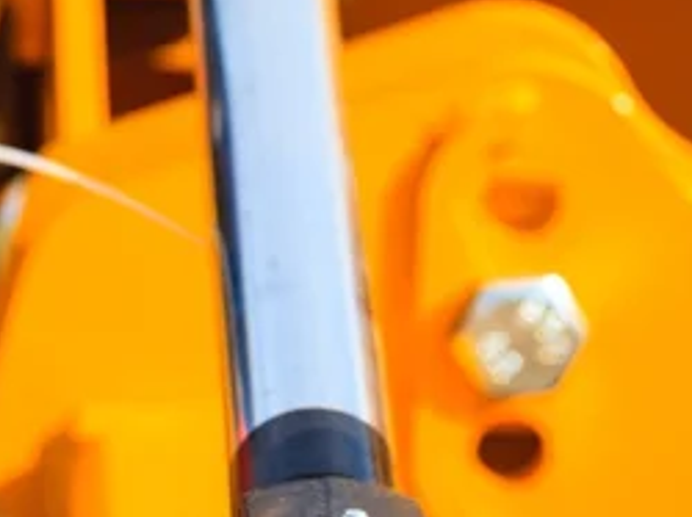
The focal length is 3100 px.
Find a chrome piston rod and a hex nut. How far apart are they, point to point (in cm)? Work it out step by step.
Chrome piston rod: pixel (272, 81), depth ≈ 63.7 cm
Hex nut: pixel (521, 335), depth ≈ 74.4 cm
Difference across the image ≈ 8.2 cm
Depth difference = 74.4 − 63.7 = 10.7 cm
Straight-line distance = √(difference across the image² + depth difference²) = √(8.2² + 10.7²) = 13.5 cm
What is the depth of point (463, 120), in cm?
76.2
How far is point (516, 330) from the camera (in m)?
0.744
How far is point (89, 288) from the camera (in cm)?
76.1
